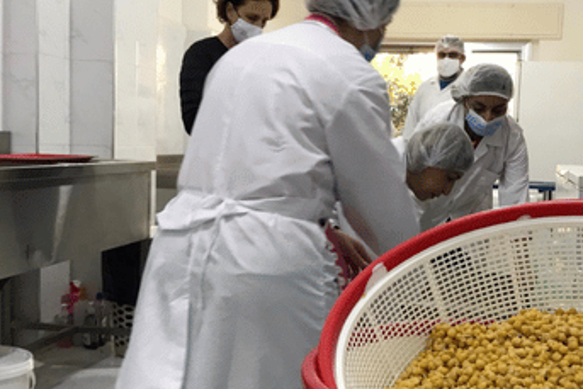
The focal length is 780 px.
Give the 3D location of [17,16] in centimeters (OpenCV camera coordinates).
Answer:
(-105, -68, 313)

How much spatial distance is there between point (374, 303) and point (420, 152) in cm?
141

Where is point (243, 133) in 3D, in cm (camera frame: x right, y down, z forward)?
(-8, -10, 132)

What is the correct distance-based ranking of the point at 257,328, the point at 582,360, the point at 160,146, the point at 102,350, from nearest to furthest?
the point at 582,360 → the point at 257,328 → the point at 102,350 → the point at 160,146

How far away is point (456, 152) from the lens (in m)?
2.16

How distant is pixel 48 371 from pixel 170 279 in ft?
6.47

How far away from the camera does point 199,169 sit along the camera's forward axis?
1.38 m

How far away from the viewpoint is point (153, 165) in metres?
3.12

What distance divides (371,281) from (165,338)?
640 mm

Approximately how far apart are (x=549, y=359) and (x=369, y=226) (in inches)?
24.9

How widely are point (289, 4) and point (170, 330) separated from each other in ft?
18.0

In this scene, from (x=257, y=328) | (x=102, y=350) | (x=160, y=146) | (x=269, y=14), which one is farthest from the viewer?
(x=160, y=146)

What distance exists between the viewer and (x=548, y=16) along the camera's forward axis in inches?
244

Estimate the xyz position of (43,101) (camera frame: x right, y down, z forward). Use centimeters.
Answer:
(-98, -37, 322)

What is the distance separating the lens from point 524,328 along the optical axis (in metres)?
0.84

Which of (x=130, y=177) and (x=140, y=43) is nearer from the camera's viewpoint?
(x=130, y=177)

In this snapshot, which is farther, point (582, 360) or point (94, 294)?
point (94, 294)

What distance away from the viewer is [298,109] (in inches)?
51.4

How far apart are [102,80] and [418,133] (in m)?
1.65

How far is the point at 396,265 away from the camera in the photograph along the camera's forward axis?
0.84 metres

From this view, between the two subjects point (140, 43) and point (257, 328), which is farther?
point (140, 43)

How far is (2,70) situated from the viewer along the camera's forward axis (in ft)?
10.4

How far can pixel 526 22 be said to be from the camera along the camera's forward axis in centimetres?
624
